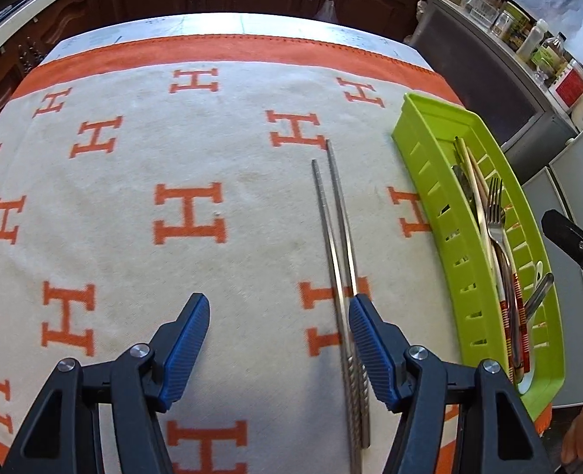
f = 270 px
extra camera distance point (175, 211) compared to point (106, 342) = 4 centimetres
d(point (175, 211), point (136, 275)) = 5 centimetres
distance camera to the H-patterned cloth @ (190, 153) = 18 centimetres
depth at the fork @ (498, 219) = 19 centimetres
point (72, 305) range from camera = 12 centimetres
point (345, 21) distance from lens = 69 centimetres
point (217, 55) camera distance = 24 centimetres
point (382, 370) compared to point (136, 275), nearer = Point (382, 370)
